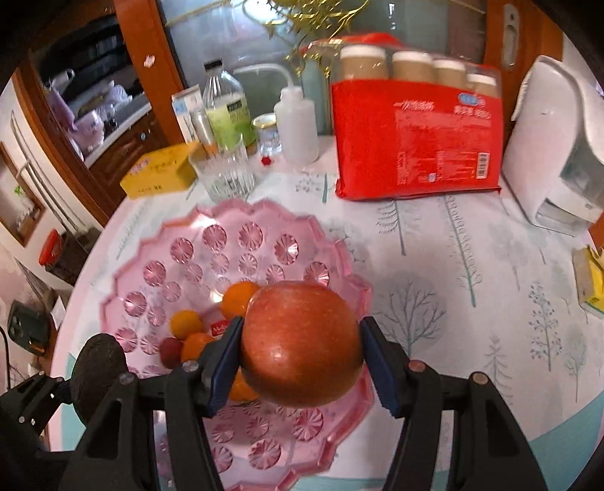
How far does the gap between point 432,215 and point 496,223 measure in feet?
0.392

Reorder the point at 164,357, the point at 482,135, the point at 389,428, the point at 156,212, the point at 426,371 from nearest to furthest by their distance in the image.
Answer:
the point at 426,371 → the point at 389,428 → the point at 164,357 → the point at 482,135 → the point at 156,212

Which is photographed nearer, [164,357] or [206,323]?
[164,357]

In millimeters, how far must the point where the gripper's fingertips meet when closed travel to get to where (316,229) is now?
96

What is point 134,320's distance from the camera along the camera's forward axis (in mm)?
200

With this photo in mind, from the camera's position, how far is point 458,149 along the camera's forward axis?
0.228 metres

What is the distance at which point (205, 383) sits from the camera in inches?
2.66

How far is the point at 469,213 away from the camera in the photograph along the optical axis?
0.274 m

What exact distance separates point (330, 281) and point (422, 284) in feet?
0.383

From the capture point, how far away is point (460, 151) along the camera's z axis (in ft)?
0.751

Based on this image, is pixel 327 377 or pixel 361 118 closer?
pixel 327 377

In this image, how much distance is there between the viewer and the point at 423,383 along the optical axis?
6.4 cm

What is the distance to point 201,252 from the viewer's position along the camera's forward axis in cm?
24.3

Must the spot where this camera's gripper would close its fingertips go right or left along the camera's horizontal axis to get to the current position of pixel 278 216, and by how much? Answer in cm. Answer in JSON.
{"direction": "left", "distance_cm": 2.5}

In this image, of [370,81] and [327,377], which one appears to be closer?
[327,377]

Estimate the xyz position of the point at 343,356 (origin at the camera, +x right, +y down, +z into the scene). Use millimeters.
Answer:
(17, 40, 90)

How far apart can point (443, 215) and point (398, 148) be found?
118 millimetres

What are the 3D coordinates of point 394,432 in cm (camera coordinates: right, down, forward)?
(8.4, 15.8, 15.6)

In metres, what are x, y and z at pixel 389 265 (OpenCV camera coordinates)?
(0.097, 0.006, 0.248)

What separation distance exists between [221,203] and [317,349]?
0.197 metres

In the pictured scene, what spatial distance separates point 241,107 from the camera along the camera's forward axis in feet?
1.029

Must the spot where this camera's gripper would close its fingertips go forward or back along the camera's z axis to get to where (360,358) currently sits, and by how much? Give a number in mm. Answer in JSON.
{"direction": "back", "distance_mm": 33}

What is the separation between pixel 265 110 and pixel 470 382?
465 mm

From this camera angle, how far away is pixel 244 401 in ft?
0.584

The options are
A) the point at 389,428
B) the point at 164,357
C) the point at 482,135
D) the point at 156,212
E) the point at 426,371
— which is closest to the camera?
the point at 426,371

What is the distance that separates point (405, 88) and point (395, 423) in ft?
1.131

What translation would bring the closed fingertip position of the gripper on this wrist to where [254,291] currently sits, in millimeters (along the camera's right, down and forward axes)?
(-46, -8, 79)
